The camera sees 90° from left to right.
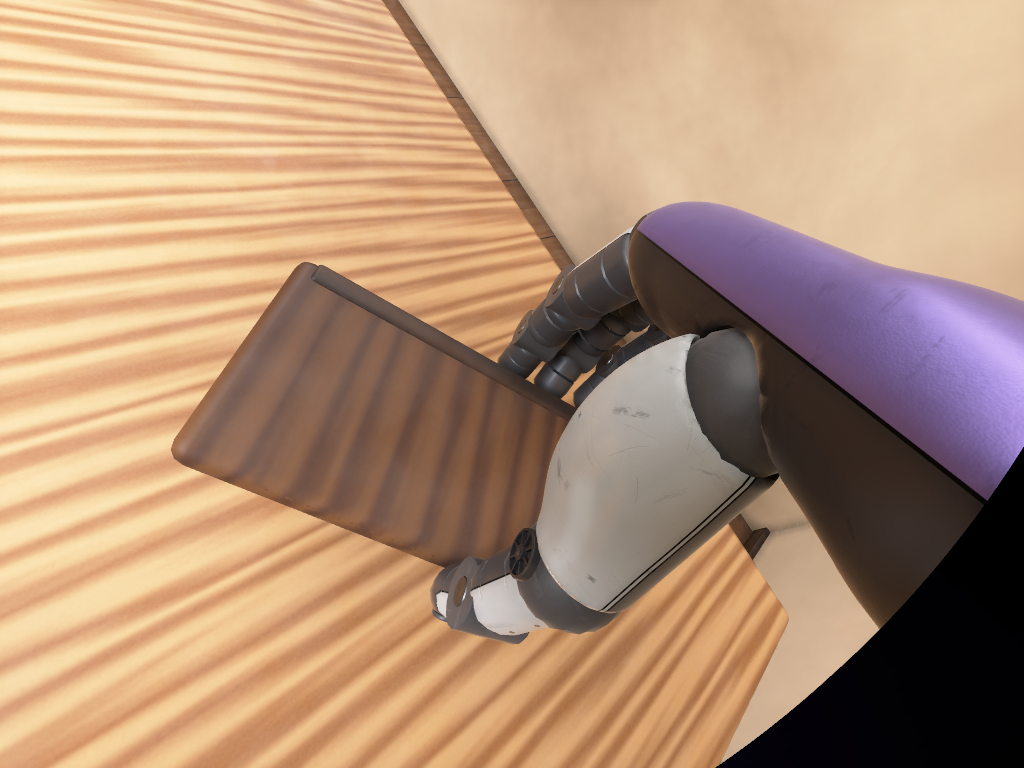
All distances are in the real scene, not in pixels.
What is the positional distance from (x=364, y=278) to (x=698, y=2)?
1.521 meters

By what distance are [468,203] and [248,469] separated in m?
0.420

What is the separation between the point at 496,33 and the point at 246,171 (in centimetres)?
184.6

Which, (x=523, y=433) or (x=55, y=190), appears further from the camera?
(x=55, y=190)

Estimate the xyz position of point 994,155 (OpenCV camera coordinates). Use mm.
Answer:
(1074, -508, 1130)

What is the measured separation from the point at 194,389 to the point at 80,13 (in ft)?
1.119

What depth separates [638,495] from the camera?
0.427 ft

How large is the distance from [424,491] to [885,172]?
1517 millimetres

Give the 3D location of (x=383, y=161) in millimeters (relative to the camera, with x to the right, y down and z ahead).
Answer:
(-131, -228, 520)

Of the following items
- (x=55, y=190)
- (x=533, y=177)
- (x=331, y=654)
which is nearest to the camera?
(x=331, y=654)

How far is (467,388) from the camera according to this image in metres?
0.304

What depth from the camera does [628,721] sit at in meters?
0.391

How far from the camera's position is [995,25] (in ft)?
3.504

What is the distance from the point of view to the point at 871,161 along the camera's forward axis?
127.7cm

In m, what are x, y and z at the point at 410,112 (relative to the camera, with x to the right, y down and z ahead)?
(-0.116, -0.309, 0.579)

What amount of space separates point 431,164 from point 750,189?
1.255m

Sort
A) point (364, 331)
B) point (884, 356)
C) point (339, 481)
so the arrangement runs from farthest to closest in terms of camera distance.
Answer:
point (364, 331), point (339, 481), point (884, 356)

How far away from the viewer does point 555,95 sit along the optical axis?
1804 millimetres

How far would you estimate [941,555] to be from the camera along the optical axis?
75 millimetres

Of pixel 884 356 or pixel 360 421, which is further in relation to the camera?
pixel 360 421

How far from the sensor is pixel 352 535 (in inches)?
13.50

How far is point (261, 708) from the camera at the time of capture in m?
0.278

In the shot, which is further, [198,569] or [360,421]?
[198,569]
